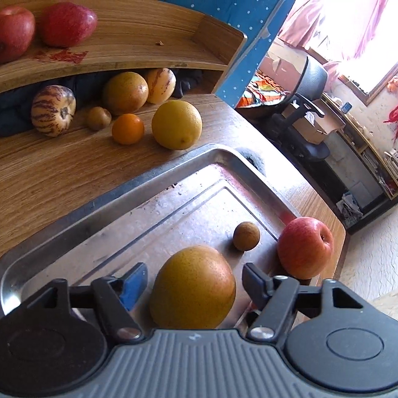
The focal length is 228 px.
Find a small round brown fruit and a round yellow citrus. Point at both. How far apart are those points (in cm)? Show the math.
Small round brown fruit: at (246, 236), depth ≈ 20.7 cm
Round yellow citrus: at (176, 124), depth ≈ 22.5 cm
Difference in the image plane ≈ 13.2 cm
Depth difference = 22.5 − 20.7 = 1.8 cm
Total distance = √(difference in the image plane² + depth difference²) = √(13.2² + 1.8²) = 13.3 cm
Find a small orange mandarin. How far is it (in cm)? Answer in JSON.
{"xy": [128, 129], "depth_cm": 21.4}
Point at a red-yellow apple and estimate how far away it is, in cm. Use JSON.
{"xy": [305, 247], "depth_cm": 19.8}
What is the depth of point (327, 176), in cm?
206.8
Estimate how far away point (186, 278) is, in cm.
11.5
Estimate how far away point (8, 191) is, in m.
0.146
